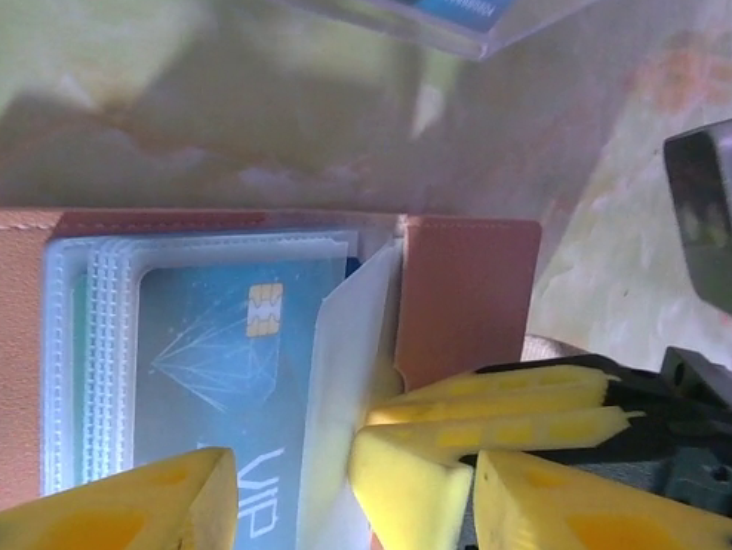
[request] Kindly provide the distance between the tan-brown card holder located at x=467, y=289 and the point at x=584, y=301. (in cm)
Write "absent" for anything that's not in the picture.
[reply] About 11.9 cm.
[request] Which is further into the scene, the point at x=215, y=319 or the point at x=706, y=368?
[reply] The point at x=706, y=368.
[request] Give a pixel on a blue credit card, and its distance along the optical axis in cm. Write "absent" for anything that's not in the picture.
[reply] x=208, y=378, 11.4 cm
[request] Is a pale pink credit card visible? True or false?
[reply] False.
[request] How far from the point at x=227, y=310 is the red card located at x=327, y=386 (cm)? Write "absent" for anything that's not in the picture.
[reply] absent
